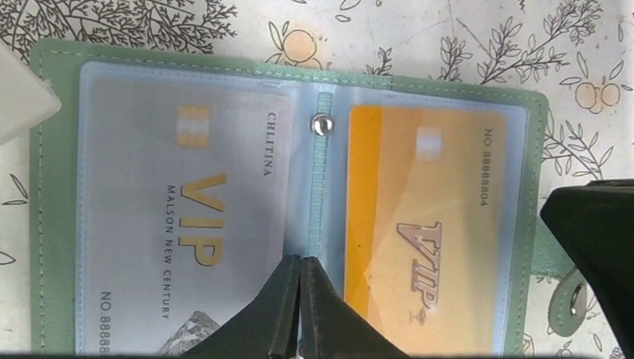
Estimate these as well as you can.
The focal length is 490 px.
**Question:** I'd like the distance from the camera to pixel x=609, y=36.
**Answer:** 178 mm.

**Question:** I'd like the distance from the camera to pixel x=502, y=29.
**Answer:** 167 mm.

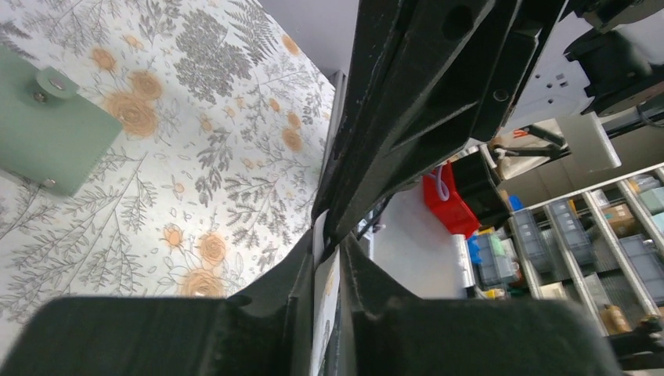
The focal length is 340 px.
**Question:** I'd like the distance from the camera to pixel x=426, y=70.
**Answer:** 101 mm.

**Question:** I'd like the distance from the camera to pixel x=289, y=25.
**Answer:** 645 mm.

